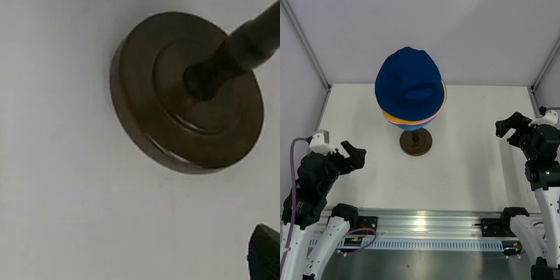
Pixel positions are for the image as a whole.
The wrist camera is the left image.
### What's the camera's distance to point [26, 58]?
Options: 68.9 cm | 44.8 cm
44.8 cm

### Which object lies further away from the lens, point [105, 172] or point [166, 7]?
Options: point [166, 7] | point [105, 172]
point [166, 7]

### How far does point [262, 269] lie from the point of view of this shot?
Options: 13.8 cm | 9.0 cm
13.8 cm

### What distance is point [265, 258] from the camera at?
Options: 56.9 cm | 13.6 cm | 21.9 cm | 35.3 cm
13.6 cm

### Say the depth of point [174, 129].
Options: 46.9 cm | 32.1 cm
46.9 cm

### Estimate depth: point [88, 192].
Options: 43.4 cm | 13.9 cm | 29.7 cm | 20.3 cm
43.4 cm

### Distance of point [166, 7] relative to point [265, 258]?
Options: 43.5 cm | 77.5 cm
43.5 cm

